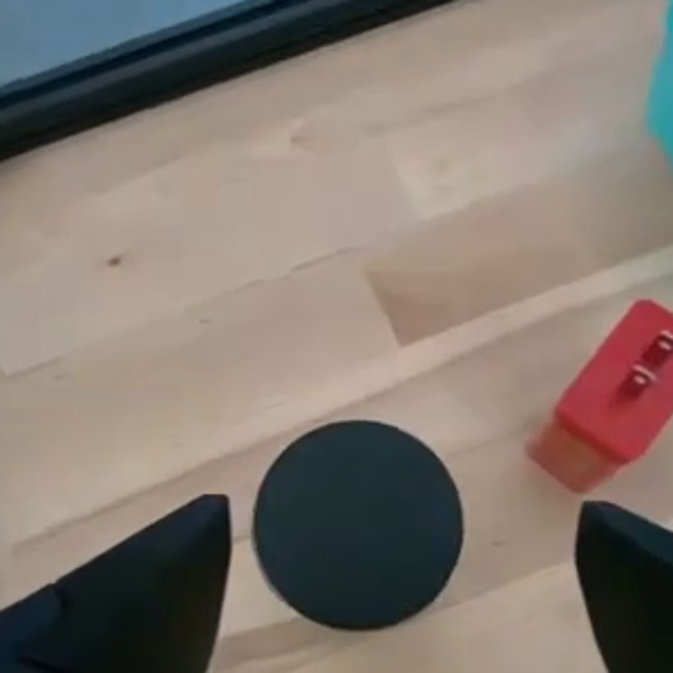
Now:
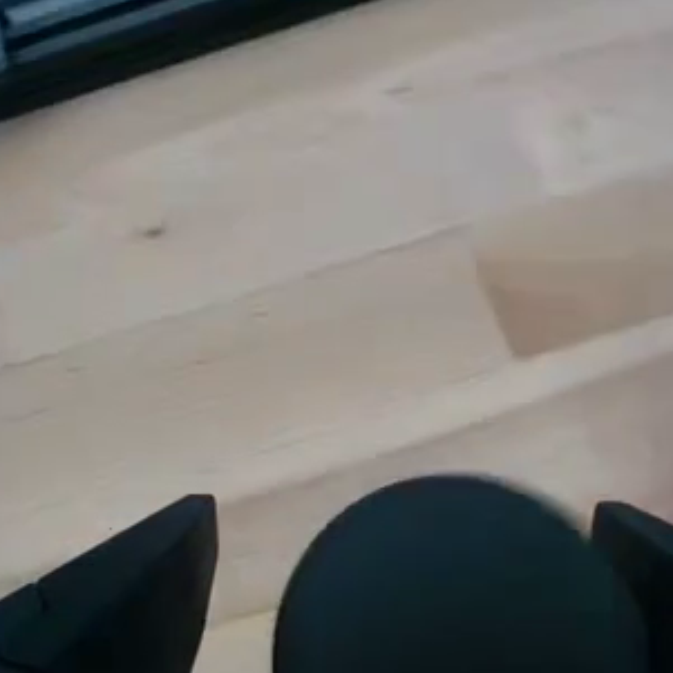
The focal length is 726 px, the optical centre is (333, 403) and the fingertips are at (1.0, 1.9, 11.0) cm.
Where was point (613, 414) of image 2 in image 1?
[471, 380]
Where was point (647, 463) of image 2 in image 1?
[496, 414]
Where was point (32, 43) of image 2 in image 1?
out of view
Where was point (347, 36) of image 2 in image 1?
[255, 97]
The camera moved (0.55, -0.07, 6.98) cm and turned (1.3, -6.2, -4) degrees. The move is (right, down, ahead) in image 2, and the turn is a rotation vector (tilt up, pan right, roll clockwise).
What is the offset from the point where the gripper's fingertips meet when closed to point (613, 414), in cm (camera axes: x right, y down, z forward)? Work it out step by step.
In image 1: (471, 380)
Lens distortion: small
Corrected for the turn = (471, 380) rotated by (-1.3, 6.2, 4) degrees = (555, 409)
Disparity in x = 555 - 613 = -58 px
Pixels from centre = 555 - 333 = 222 px
Depth = (focal length × move right - pixels from centre × move ahead) / disparity = (726 × 0.55 - 222 × 6.98) / (-58) = (399.3 - 1549.56) / (-58) = -1150.26 / (-58) = 19.8 cm
Right of the camera = (x - centre x) × depth / focal length = (613 - 333) × 19.8 / 726 = 7.6 cm
Down from the camera = (y - centre y) × depth / focal length = (414 - 403) × 19.8 / 726 = 0.3 cm
Offset = (right, down, depth) - fingertips = (7.6, 0.3, 19.8) - (1.0, 1.9, 11.0) = (6.6, -1.6, 8.8) cm
Between the fingers? no
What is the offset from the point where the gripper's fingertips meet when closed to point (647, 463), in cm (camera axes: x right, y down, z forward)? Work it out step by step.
In image 1: (496, 414)
Lens distortion: small
Corrected for the turn = (496, 414) rotated by (-1.3, 6.2, 4) degrees = (579, 446)
Disparity in x = 579 - 647 = -68 px
Pixels from centre = 579 - 333 = 246 px
Depth = (focal length × move right - pixels from centre × move ahead) / disparity = (726 × 0.55 - 246 × 6.98) / (-68) = (399.3 - 1717.08) / (-68) = -1317.78 / (-68) = 19.4 cm
Right of the camera = (x - centre x) × depth / focal length = (647 - 333) × 19.4 / 726 = 8.4 cm
Down from the camera = (y - centre y) × depth / focal length = (463 - 403) × 19.4 / 726 = 1.6 cm
Offset = (right, down, depth) - fingertips = (8.4, 1.6, 19.4) - (1.0, 1.9, 11.0) = (7.4, -0.3, 8.4) cm
Between the fingers? no
